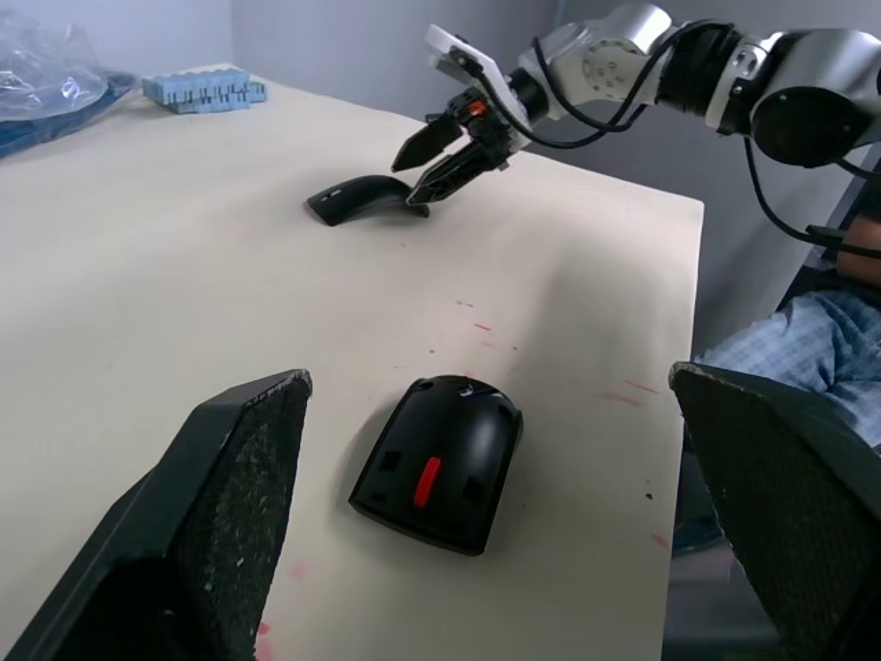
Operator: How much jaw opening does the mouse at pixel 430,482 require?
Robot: 5.6 centimetres
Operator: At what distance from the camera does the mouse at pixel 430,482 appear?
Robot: 21.5 centimetres
